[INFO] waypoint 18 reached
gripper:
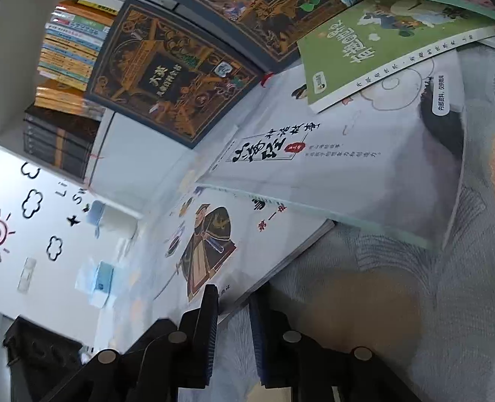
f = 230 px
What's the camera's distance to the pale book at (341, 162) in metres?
0.113
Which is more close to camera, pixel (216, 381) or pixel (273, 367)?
pixel (273, 367)
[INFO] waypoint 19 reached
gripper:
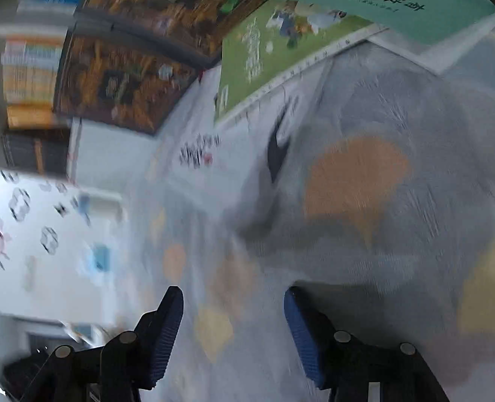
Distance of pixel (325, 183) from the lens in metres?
0.115
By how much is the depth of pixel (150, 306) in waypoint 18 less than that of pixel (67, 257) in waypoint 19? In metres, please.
1.060
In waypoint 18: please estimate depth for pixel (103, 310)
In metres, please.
0.569
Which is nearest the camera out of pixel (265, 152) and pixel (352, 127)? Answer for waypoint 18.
pixel (352, 127)
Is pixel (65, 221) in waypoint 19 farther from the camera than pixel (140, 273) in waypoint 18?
yep
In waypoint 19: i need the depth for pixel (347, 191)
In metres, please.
0.104
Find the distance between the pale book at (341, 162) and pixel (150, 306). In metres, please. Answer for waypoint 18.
0.248
